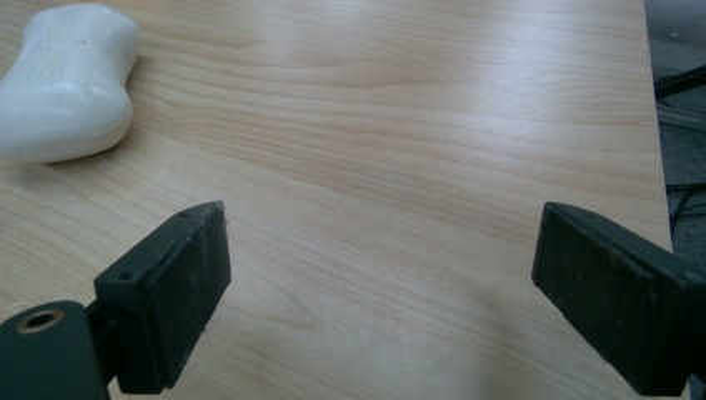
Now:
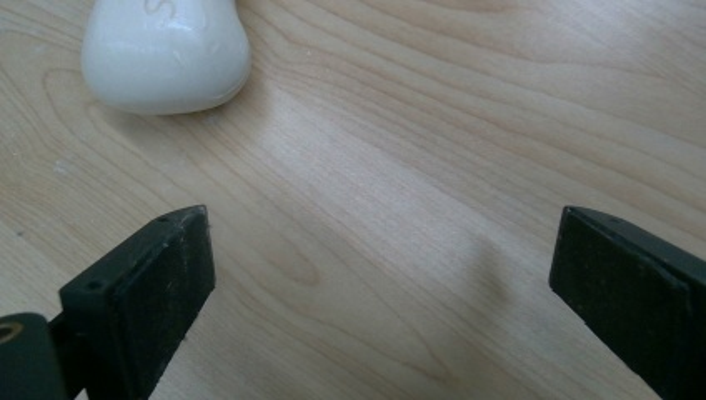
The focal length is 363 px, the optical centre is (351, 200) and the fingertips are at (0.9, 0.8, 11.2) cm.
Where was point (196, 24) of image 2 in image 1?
[78, 81]
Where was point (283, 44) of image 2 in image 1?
[168, 108]
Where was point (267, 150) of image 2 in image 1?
[161, 183]
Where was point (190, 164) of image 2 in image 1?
[81, 198]
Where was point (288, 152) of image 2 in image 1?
[185, 182]
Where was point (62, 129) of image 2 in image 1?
out of view
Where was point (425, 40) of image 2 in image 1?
[280, 88]
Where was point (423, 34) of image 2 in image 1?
[279, 85]
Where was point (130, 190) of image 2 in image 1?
[20, 227]
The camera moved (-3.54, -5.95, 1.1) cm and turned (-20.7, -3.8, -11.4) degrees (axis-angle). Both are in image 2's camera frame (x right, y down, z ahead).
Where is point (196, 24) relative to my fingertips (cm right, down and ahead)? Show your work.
In image 1: (78, 81)
Lens distortion: small
Corrected for the turn = (78, 81) rotated by (20.7, 3.8, 11.4) degrees = (101, -146)
Shift in y = -146 - 24 = -170 px
Pixels from centre = -146 - 200 = -346 px
Depth = (focal length * move down - pixels from centre * move ahead) / shift = (363 * (-5.95) - (-346) * 1.1) / (-170) = (-2159.85 - (-380.6)) / (-170) = -1779.25 / (-170) = 10.5 cm
Right of the camera = (x - centre x) * depth / focal length = (196 - 351) * 10.5 / 363 = -4.5 cm
Down from the camera = (y - centre y) * depth / focal length = (24 - 200) * 10.5 / 363 = -5.1 cm
From the fingertips = (right, down, depth) - fingertips = (-4.5, -5.1, 10.5) - (0.9, 0.8, 11.2) = (-5.4, -5.9, -0.7) cm
Between the fingers? no
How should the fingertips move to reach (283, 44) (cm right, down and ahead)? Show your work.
In image 1: (168, 108)
Lens distortion: small
Corrected for the turn = (168, 108) rotated by (20.7, 3.8, 11.4) degrees = (204, -88)
Shift in y = -88 - 44 = -132 px
Pixels from centre = -88 - 200 = -288 px
Depth = (focal length * move down - pixels from centre * move ahead) / shift = (363 * (-5.95) - (-288) * 1.1) / (-132) = (-2159.85 - (-316.8)) / (-132) = -1843.05 / (-132) = 14.0 cm
Right of the camera = (x - centre x) * depth / focal length = (283 - 351) * 14.0 / 363 = -2.6 cm
Down from the camera = (y - centre y) * depth / focal length = (44 - 200) * 14.0 / 363 = -6.0 cm
From the fingertips = (right, down, depth) - fingertips = (-2.6, -6.0, 14.0) - (0.9, 0.8, 11.2) = (-3.5, -6.8, 2.8) cm
Between the fingers? no
